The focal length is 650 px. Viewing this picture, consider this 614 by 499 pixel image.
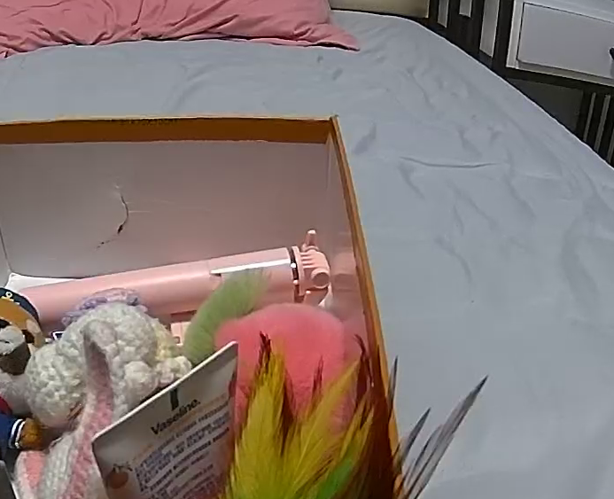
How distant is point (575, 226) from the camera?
1.935 ft

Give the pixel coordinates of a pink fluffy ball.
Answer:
(279, 339)

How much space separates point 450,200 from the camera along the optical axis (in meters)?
0.602

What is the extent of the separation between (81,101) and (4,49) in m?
0.343

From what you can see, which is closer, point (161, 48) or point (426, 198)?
point (426, 198)

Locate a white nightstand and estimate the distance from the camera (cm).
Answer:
[598, 37], 115.2 cm

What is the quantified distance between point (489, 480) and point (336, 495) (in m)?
0.139

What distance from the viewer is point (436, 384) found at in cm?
37.7

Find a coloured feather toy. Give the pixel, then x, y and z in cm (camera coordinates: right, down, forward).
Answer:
(288, 472), at (-0.5, 7.5, 22.0)

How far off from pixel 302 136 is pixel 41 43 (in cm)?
82.7

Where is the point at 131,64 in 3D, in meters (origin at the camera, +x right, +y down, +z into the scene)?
(-0.242, -0.275, 0.936)

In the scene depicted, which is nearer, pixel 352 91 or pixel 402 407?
pixel 402 407

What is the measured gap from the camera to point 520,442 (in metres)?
0.346

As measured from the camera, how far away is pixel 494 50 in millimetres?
1197

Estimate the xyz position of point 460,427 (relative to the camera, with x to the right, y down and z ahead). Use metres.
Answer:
(0.086, 0.092, 0.351)

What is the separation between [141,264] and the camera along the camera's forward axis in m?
0.424

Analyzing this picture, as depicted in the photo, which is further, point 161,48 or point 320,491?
point 161,48

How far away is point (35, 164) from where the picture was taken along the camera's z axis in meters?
0.383

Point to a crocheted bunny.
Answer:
[102,374]

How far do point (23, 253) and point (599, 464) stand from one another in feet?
1.232

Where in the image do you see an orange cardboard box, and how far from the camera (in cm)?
(155, 126), 37.9 cm

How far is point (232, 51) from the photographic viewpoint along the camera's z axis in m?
1.007

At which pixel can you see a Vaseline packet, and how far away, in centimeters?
(177, 437), 21.4 centimeters
